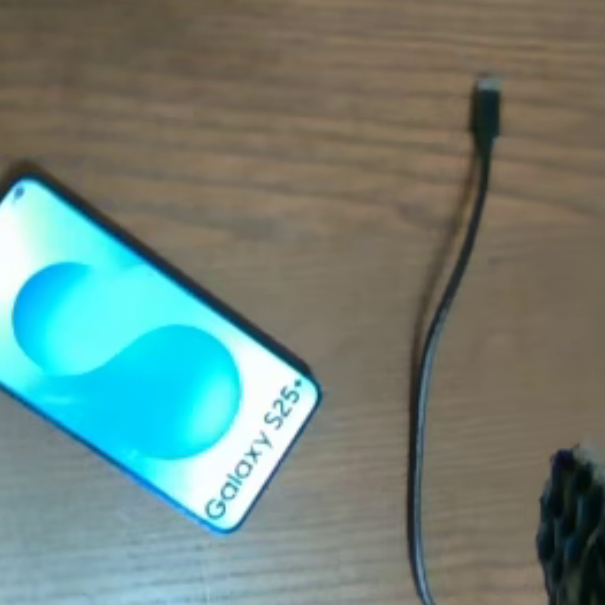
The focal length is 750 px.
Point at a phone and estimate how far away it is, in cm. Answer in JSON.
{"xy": [58, 307], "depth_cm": 29.5}
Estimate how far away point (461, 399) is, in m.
0.343
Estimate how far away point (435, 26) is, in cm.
35.1
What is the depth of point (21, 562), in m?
0.294
